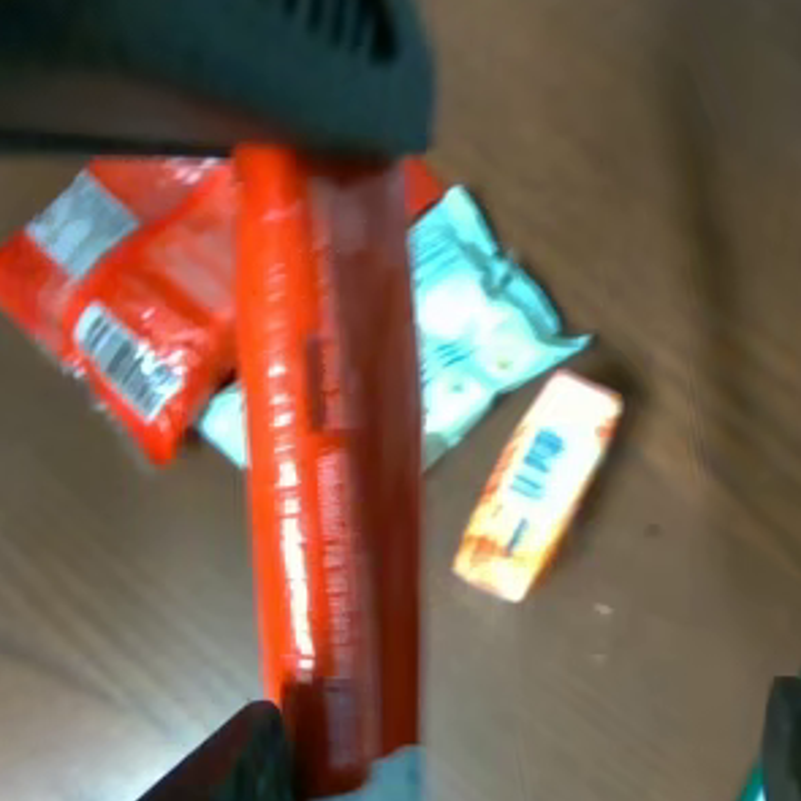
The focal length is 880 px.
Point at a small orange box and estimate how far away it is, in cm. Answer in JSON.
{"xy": [557, 446], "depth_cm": 28.7}
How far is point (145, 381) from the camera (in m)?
0.312
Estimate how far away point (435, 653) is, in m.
0.324
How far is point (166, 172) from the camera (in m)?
0.327
